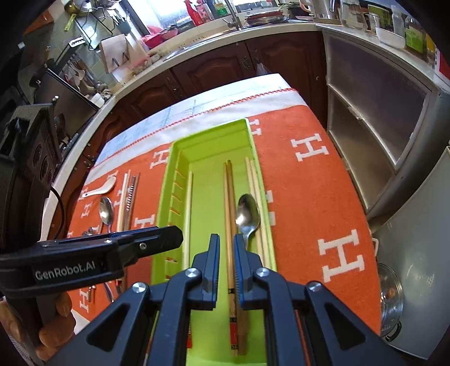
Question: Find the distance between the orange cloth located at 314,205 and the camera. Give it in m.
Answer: Approx. 0.173 m

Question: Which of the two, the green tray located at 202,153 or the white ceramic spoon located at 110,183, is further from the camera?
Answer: The white ceramic spoon

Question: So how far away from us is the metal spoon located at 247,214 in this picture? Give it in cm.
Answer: Approx. 18.5 cm

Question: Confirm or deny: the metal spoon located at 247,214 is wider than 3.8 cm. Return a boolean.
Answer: False

